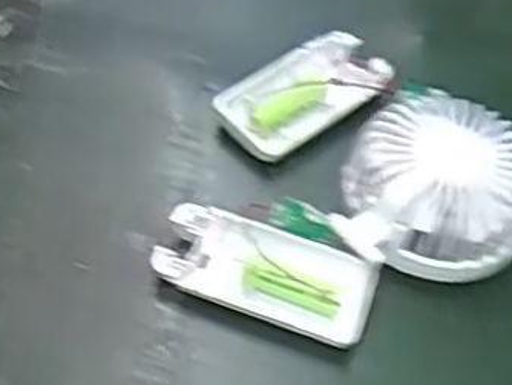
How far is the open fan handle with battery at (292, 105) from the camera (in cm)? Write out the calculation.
Endpoints: (227, 134), (363, 44)
Actual size ≈ 8.8 cm
Apparent size = √((363 − 227)² + (134 − 44)²) = 163 px
Focal length ≈ 910 px
Distance from the camera = focal length × actual size ÷ apparent size = 910 × 8.8 ÷ 163 = 49.1 cm
